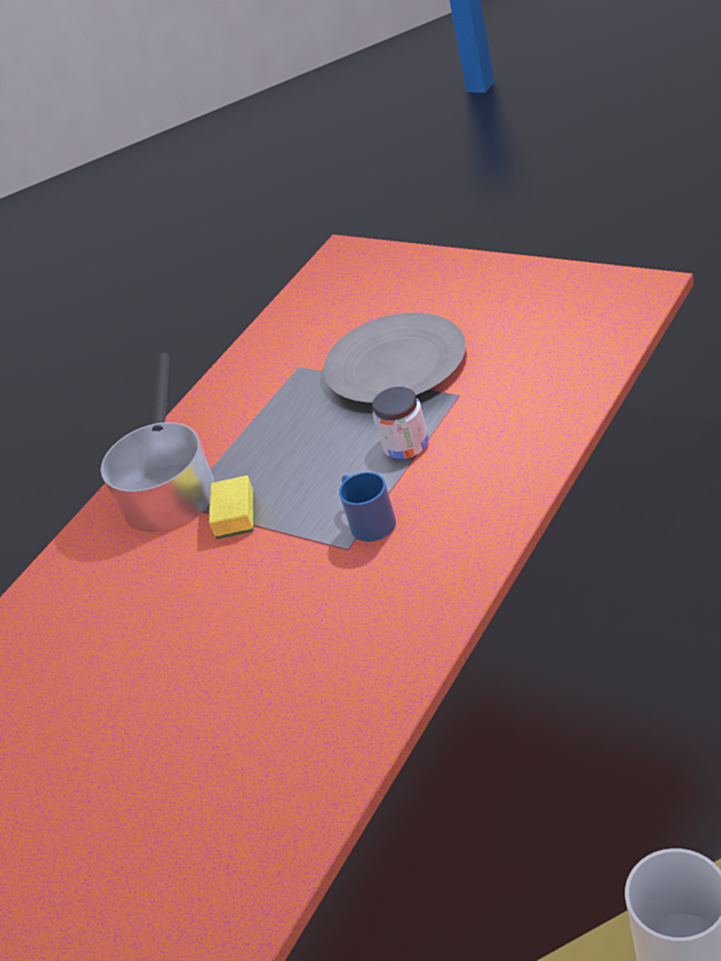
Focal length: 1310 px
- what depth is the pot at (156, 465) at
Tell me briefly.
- 7.5 ft.
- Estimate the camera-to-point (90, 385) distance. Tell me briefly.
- Its depth is about 12.8 ft.
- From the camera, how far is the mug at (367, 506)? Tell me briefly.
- That's 6.5 ft.
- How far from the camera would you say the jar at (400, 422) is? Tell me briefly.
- Around 6.9 ft.
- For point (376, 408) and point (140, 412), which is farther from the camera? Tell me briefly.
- Point (140, 412).
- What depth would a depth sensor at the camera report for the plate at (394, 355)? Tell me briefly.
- About 7.8 ft from the camera.
